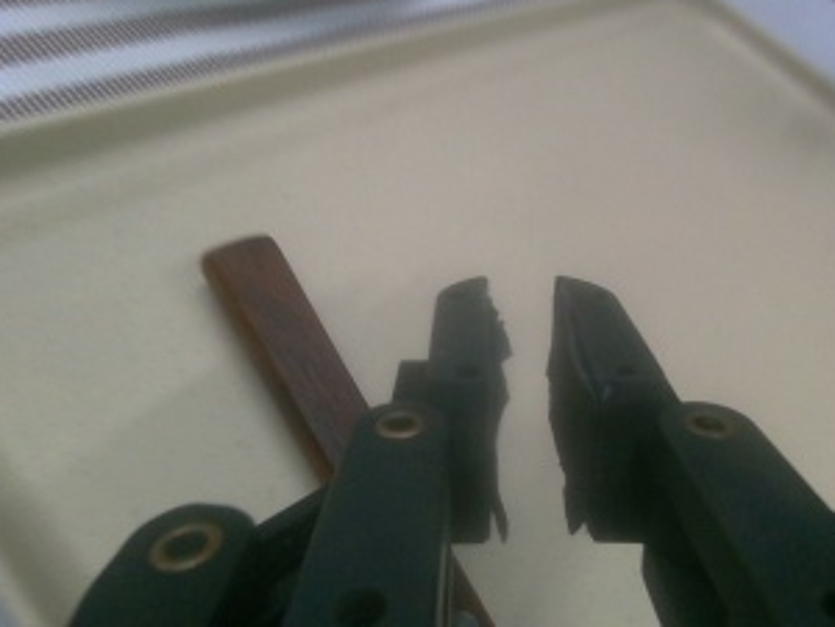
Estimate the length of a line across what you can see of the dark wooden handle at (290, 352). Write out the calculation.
Actual span ≈ 1.5 cm
Opposite edges: (261, 370), (326, 332)
Span in the image = √((326 - 261)² + (370 - 332)²) = 75 px
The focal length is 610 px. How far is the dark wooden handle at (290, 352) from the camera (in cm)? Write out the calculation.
Depth = focal length · actual span / span in the image = 610 · 1.5 / 75 = 12.2 cm
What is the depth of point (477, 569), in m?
0.12
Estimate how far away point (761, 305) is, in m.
0.20
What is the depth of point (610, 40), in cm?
27.8
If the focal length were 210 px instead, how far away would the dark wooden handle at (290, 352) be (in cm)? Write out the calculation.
Depth = focal length · actual span / span in the image = 210 · 1.5 / 75 = 4.2 cm
